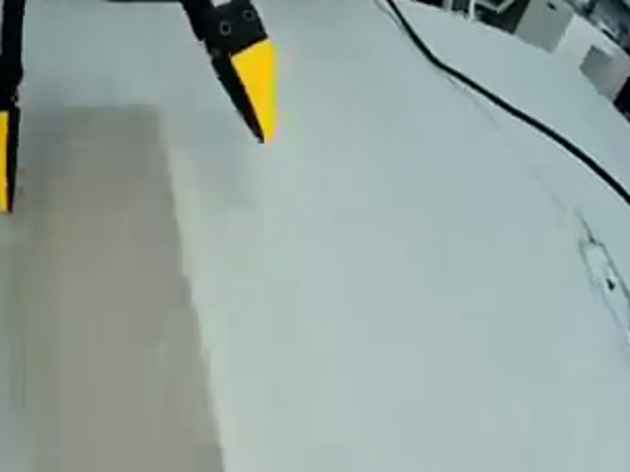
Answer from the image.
Input: Can you estimate how far pixel (225, 296) is from pixel (312, 11) (millimeters)? Use a full sentence.
Output: distance from pixel (312, 11) to pixel (225, 296) is roughly 372 mm
Input: Which is closer to where the photo was taken from, pixel (549, 427) or pixel (177, 418)? Use a full sentence.
Output: From the camera's viewpoint, the closer of pixel (549, 427) and pixel (177, 418) is pixel (177, 418).
Input: I want the depth gap: how far behind pixel (225, 296) is pixel (412, 229) (millimeters)? Use a full sentence.
Output: The difference in camera distance, pixel (412, 229) minus pixel (225, 296), is 65 mm.
